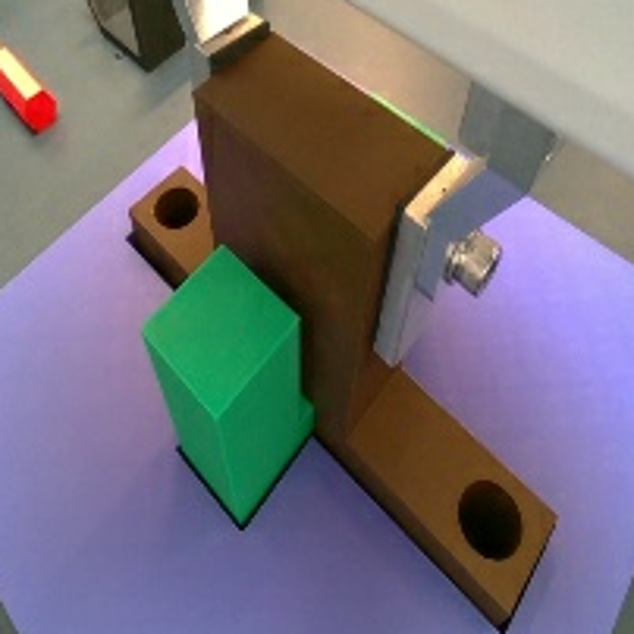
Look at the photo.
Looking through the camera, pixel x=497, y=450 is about 17.3 cm away.
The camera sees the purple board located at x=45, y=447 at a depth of 16.7 cm.
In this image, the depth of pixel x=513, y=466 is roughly 17.1 cm.
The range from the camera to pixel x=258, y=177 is 13.4 cm.
